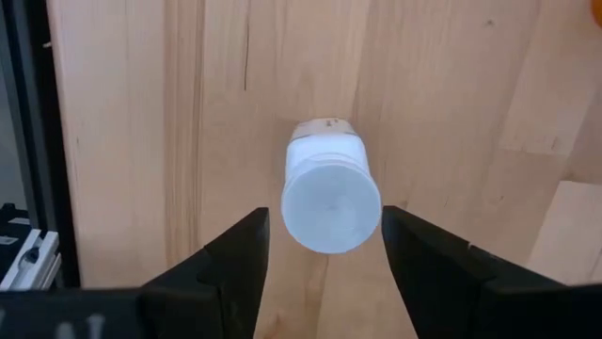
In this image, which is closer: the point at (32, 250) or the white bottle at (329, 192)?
The white bottle at (329, 192) is in front.
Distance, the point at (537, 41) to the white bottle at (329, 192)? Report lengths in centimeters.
Roughly 16.0 cm.
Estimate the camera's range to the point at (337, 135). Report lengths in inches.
The camera is 5.4 in from the point at (337, 135).
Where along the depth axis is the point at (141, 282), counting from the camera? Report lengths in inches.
Roughly 9.2 in.
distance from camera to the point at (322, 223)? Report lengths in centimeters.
Looks like 11.9 cm.
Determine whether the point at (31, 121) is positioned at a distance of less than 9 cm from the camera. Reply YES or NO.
NO.
